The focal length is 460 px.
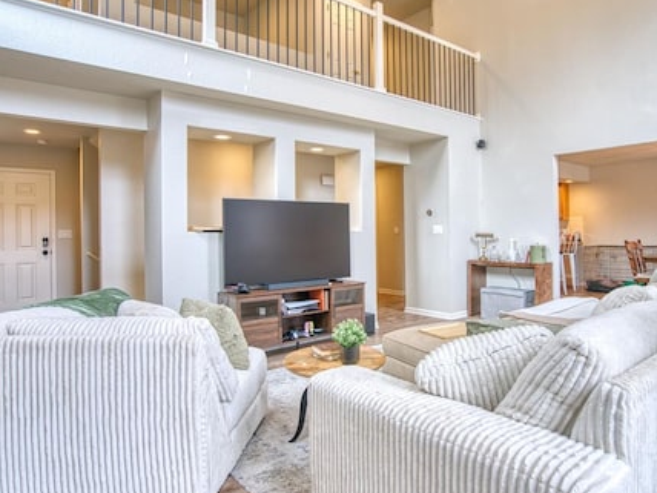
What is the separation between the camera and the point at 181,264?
446 cm

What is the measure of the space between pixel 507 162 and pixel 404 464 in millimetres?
5352

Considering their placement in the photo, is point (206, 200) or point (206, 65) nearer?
point (206, 65)

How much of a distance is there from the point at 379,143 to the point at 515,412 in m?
5.29

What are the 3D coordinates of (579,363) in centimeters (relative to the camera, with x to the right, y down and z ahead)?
(65, 30, 111)

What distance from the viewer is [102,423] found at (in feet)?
6.19

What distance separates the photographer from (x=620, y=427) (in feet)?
3.31

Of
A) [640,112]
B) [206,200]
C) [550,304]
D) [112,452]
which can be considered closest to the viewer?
[112,452]

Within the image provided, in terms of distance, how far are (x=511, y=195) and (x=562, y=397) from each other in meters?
5.19

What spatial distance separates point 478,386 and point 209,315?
155 cm

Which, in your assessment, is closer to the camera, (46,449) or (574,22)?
(46,449)

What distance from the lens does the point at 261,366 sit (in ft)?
9.15

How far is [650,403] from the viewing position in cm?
108

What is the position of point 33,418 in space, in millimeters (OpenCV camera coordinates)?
(-1084, 638, 1909)

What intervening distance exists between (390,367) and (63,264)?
579 cm

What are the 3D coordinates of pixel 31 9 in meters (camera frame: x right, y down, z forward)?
(-2.00, -1.62, 3.38)

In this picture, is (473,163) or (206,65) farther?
(473,163)

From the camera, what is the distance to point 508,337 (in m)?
1.50

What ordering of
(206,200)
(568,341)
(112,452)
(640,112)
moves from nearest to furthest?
(568,341) → (112,452) → (640,112) → (206,200)

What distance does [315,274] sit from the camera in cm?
494

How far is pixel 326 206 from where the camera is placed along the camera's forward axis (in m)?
5.01

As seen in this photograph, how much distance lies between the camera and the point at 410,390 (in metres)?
1.59

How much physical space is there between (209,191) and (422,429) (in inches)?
200
